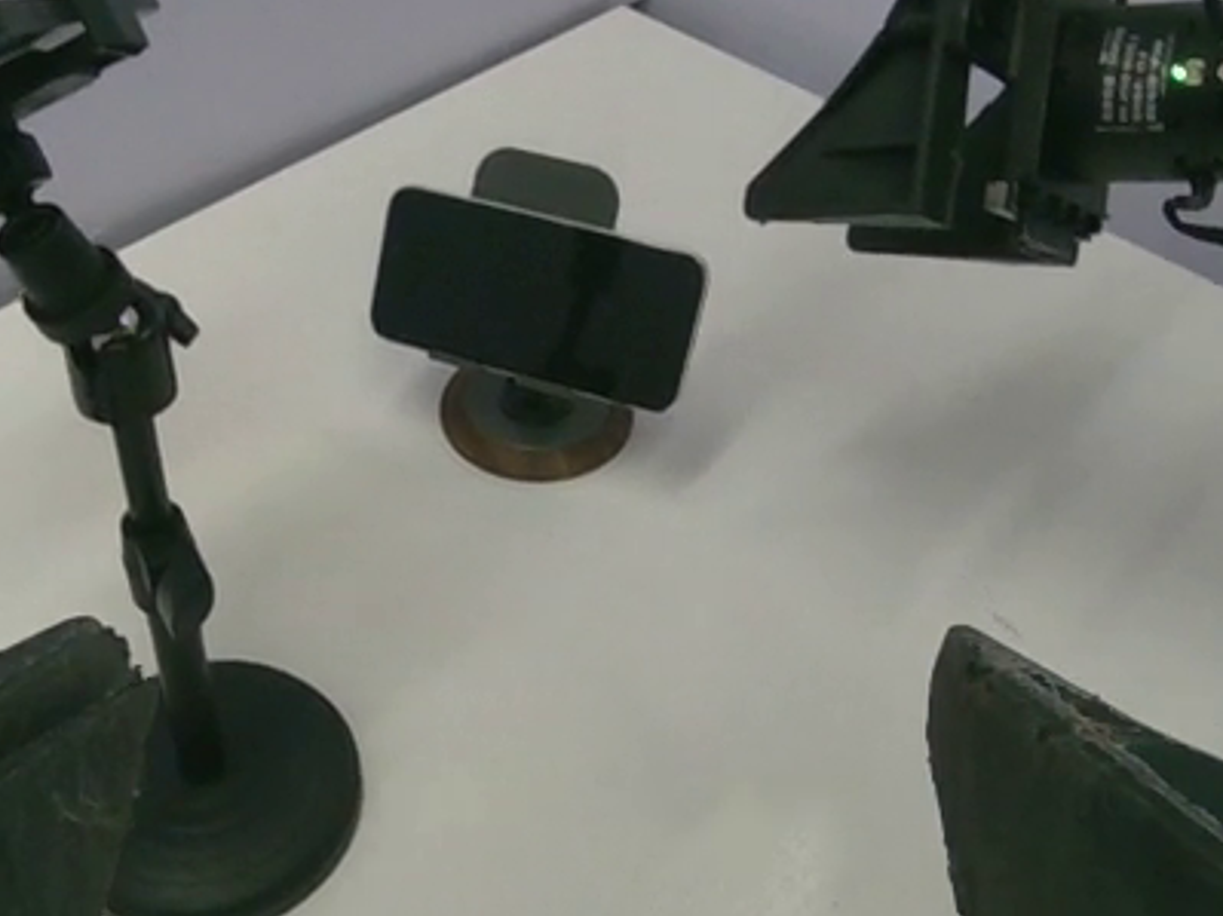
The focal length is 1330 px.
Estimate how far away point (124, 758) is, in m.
0.143
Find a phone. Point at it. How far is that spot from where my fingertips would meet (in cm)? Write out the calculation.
Where the fingertips would meet: at (527, 643), depth ≈ 14.9 cm
Phone: at (537, 298), depth ≈ 57.2 cm
Ahead = object depth − fingertip depth = 57.2 − 14.9 = 42.3 cm
Right of the fingertips ≈ -0.9 cm
Down from the fingertips ≈ -10.1 cm
Straight-line distance = √(ahead² + right² + down²) = √(42.3² + (-0.9)² + (-10.1)²) = 43.5 cm
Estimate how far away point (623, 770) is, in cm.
51.5
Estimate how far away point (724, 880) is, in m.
0.484
